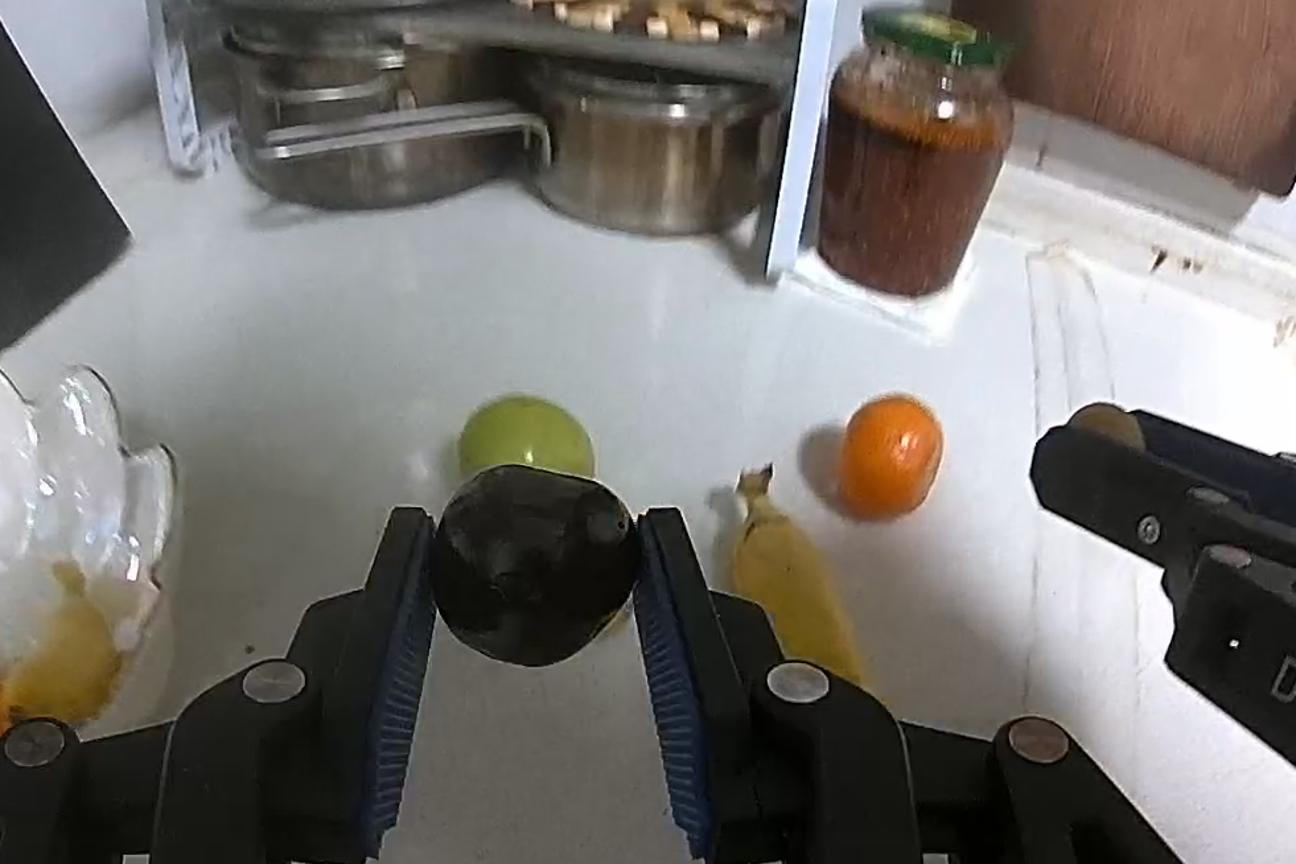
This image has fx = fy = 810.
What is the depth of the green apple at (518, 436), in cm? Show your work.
True size ≈ 4.5 cm
Endpoints: (456, 439), (588, 434)
Size in the image = √((588 - 456)² + (439 - 434)²) = 132 px
Depth = focal length · true size / size in the image = 810 · 4.5 / 132 = 27.6 cm
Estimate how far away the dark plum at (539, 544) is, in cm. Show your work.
True size ≈ 2.8 cm
Endpoints: (510, 664), (558, 471)
Size in the image = √((558 - 510)² + (664 - 471)²) = 199 px
Depth = focal length · true size / size in the image = 810 · 2.8 / 199 = 11.4 cm
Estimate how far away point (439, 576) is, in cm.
10.9
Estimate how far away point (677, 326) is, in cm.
39.4
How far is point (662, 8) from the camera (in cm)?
39.4
